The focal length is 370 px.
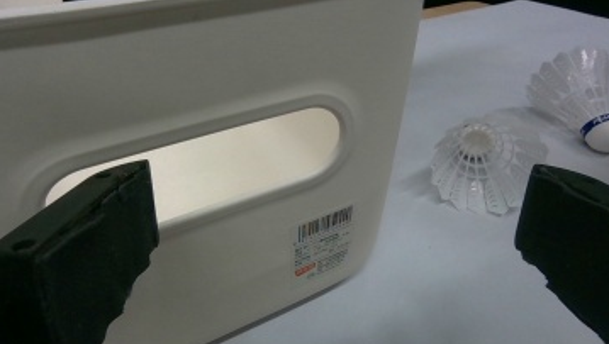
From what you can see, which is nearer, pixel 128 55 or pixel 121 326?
pixel 128 55

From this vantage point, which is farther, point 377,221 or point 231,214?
point 377,221

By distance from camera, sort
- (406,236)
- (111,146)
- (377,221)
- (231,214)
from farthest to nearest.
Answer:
1. (406,236)
2. (377,221)
3. (231,214)
4. (111,146)

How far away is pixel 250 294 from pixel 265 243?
0.029 m

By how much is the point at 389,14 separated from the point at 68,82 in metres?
0.090

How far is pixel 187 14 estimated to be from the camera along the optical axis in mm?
85

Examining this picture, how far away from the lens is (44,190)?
0.091 meters

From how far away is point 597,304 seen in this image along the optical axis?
7.0 cm

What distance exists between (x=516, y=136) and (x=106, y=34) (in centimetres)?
24.5

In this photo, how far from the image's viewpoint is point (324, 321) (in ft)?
0.589

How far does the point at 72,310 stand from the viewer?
0.060 m

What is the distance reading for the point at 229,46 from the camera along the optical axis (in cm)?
9.4

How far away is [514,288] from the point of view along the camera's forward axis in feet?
0.625

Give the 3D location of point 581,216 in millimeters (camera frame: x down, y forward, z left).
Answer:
(8, 71, -53)

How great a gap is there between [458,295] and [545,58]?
0.369 m

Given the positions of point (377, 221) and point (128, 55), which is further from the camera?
point (377, 221)

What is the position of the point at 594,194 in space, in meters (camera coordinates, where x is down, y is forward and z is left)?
(0.004, 0.070, -0.055)

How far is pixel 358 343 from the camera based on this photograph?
0.559 feet

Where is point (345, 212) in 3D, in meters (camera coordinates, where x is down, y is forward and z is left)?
(0.018, 0.161, -0.018)

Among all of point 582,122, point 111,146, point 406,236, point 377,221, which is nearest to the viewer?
point 111,146

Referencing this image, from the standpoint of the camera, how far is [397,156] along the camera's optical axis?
11.05 inches

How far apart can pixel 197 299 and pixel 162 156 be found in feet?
0.531

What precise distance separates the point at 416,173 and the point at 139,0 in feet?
0.735
